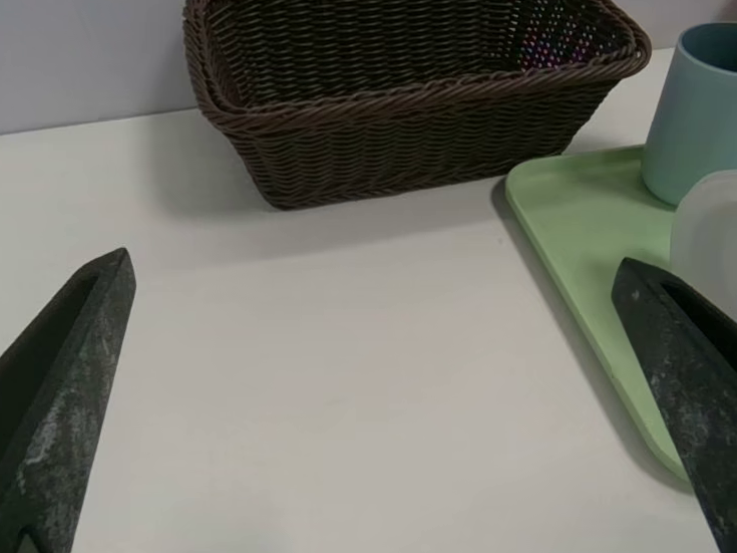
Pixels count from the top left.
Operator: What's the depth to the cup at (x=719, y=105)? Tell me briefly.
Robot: Depth: 40.0 centimetres.
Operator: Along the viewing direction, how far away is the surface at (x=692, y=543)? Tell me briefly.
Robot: Maybe 29.6 centimetres.
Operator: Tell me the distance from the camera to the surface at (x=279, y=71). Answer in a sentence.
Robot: It's 54.3 centimetres away.
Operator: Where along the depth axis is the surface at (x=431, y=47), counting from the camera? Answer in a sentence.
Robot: Its depth is about 56.5 centimetres.
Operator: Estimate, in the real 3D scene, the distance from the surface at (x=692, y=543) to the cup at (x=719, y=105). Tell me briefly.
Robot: Just about 25.3 centimetres.
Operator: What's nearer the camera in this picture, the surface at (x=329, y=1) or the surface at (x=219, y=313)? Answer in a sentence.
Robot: The nearer one is the surface at (x=219, y=313).
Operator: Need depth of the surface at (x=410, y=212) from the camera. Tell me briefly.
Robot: Estimated at 46.8 centimetres.
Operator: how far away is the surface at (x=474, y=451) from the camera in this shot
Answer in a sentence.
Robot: I'd estimate 33.0 centimetres.
